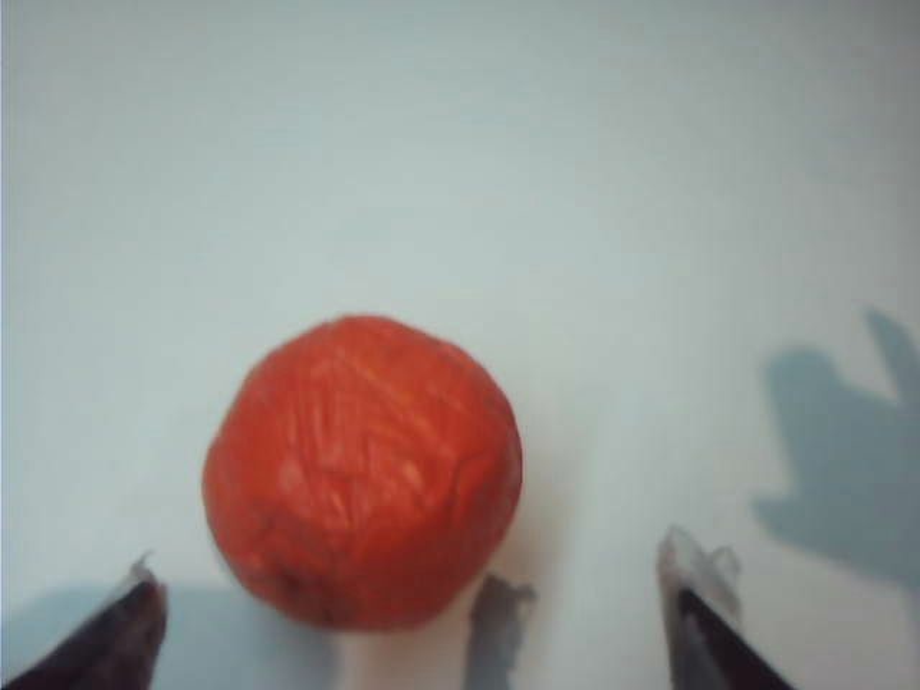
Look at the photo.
Which way to the orange-red fruit from the tool tip, left or right?
=> Left.
What forward distance along the tool axis separates the fingertips from the orange-red fruit? (in cm)
=> 3.3 centimeters.
